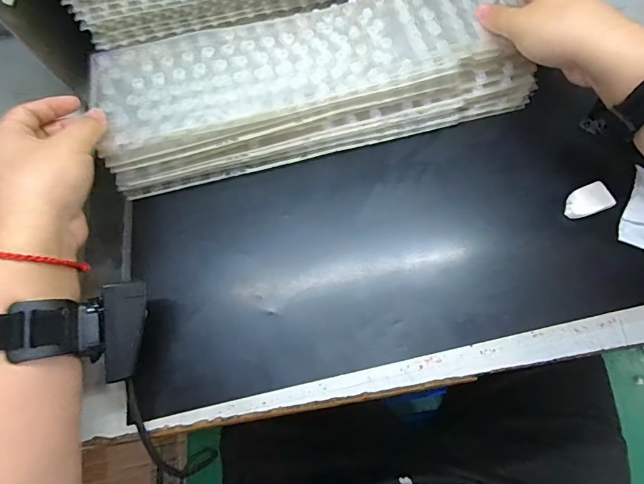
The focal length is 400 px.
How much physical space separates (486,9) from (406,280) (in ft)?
0.835

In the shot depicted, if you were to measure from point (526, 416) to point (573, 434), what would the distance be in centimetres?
5.9

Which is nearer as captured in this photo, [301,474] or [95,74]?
[95,74]

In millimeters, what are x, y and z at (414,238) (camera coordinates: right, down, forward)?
(83, -3, 345)

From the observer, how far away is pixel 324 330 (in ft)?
1.076

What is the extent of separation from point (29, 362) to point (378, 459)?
1.169ft

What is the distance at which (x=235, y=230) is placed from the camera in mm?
379

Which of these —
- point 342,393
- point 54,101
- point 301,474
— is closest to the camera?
point 342,393

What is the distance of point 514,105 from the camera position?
0.379 metres

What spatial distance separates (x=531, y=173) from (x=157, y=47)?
0.380m

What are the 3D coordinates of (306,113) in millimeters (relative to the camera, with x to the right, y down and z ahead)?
(-13, -117, 356)

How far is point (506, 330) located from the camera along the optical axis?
31.0 cm

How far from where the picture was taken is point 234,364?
0.330 m

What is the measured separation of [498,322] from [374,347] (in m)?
0.100

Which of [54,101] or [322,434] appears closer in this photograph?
[54,101]

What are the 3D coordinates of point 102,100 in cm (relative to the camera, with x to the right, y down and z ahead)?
(-19.6, -12.8, 37.1)

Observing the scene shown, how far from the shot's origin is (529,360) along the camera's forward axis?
0.301 m

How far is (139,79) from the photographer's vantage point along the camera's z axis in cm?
37.8

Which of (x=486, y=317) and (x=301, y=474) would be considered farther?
(x=301, y=474)

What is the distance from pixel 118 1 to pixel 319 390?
1.326 ft

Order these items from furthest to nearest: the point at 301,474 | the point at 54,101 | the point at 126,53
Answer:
the point at 301,474, the point at 126,53, the point at 54,101

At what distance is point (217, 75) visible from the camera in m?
0.369

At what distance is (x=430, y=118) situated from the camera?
374 millimetres
